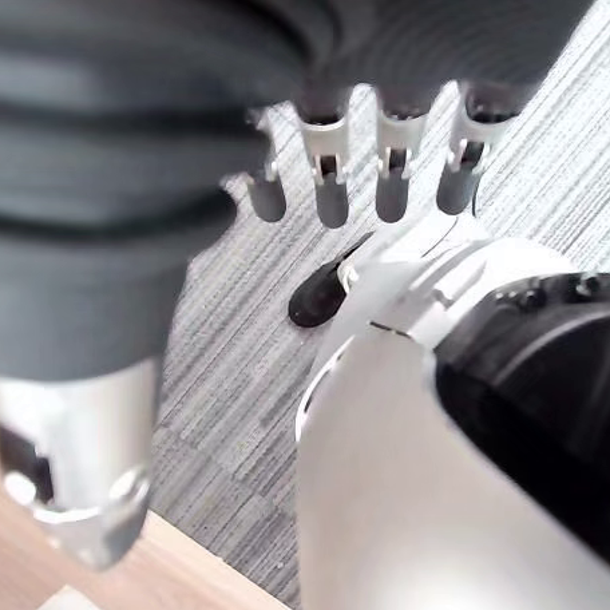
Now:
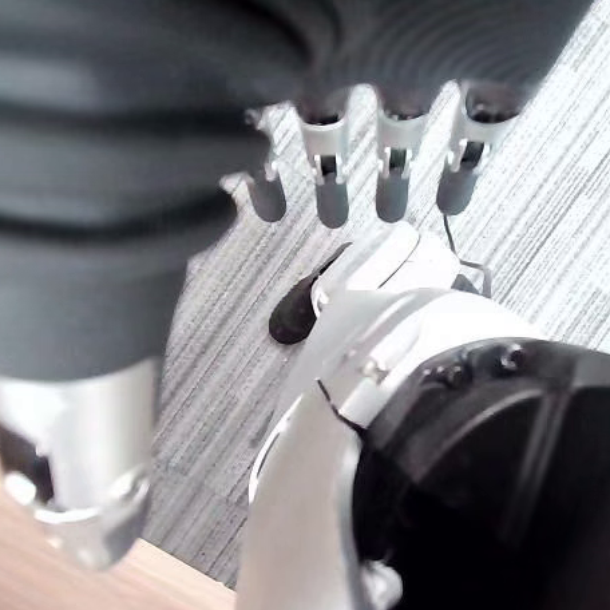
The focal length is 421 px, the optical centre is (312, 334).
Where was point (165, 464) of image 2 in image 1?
[175, 436]
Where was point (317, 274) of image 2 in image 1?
[340, 260]
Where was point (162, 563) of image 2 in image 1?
[165, 532]
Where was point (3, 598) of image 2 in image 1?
[8, 553]
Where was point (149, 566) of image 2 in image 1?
[151, 533]
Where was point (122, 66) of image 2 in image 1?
on the gripper
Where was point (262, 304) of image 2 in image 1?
[283, 286]
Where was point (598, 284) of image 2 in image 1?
out of view
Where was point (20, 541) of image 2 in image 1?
hidden
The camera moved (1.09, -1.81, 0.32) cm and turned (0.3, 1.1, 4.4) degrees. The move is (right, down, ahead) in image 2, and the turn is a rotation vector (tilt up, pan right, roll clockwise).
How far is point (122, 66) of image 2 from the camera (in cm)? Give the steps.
Match in image 1: it moves with the camera, so can't triangulate
Depth ≈ 4.3 cm
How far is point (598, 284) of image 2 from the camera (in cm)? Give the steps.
Match in image 1: out of view, so can't triangulate
Depth ≈ 57.7 cm
